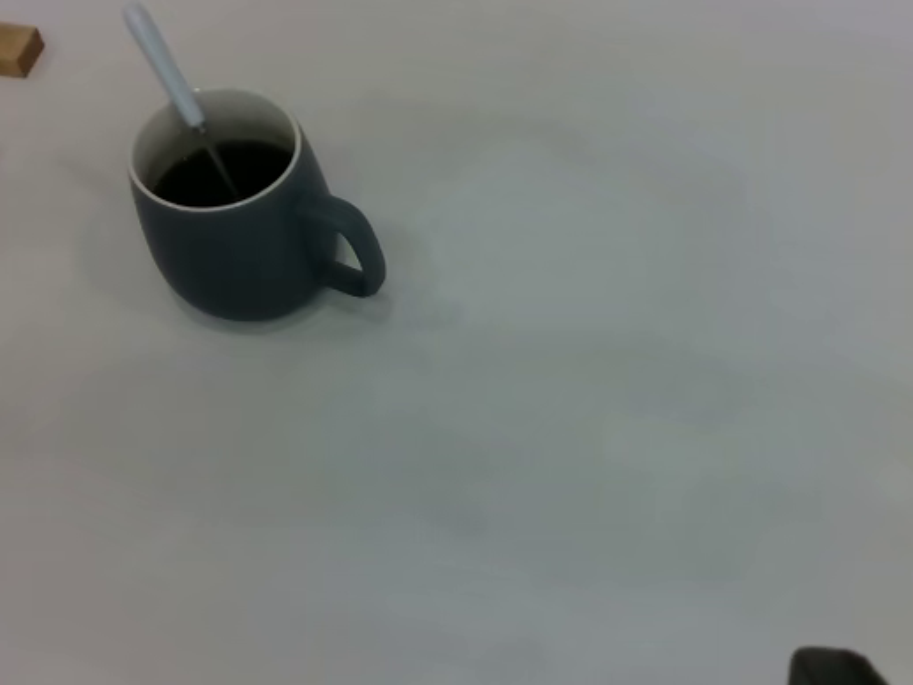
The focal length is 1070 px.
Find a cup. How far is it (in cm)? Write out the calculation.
Position in the image: (246, 260)
Endpoints: (152, 255), (321, 176)
Size in pixels = sqrt((321 - 152)^2 + (255 - 176)^2) = 187 px
Actual size ≈ 9.2 cm
Depth = focal length * actual size / size in pixels = 1070 * 9.2 / 187 = 52.6 cm
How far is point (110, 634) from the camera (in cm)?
48.4
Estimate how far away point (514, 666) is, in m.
0.479
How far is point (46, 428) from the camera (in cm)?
53.6
